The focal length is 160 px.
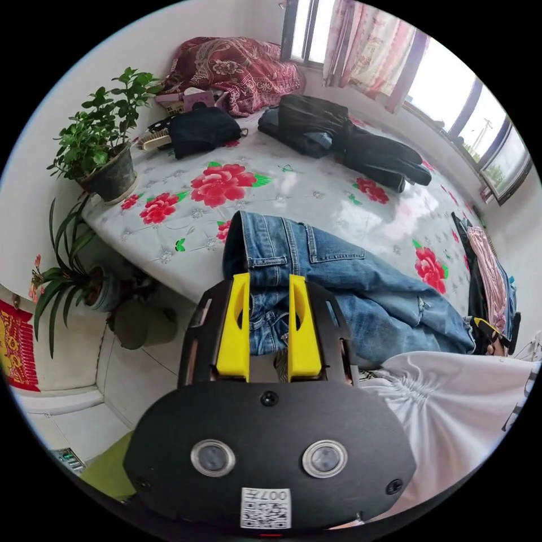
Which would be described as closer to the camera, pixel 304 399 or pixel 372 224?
pixel 304 399

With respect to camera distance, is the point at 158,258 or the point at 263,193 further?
the point at 263,193

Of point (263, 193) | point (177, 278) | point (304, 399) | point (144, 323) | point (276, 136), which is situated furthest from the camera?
point (144, 323)

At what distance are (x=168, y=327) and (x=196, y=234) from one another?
2.712 feet

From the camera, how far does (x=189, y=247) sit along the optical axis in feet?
1.061

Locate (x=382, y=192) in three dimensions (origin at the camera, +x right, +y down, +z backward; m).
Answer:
(0.415, -0.315, -0.469)

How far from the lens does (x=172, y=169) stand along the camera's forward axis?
1.383ft

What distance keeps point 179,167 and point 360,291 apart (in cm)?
66.2

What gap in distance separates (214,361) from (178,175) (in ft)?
1.914

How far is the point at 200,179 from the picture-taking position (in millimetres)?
405

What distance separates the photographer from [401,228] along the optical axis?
0.416 m

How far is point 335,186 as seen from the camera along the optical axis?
17.31 inches

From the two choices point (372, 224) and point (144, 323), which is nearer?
point (372, 224)

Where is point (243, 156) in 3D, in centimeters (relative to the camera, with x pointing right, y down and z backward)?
(-10.2, -41.0, -45.4)

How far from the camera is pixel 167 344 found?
948 millimetres

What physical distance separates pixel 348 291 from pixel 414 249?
35.0cm

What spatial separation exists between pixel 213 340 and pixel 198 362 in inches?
0.53

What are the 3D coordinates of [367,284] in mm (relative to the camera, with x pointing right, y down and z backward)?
(180, 17, -272)

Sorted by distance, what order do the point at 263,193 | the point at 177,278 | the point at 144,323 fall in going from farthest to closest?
the point at 144,323 → the point at 263,193 → the point at 177,278

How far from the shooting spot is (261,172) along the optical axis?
42.9 cm

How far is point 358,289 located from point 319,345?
0.258 m

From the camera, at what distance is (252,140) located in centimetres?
50.2

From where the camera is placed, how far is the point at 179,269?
12.05 inches
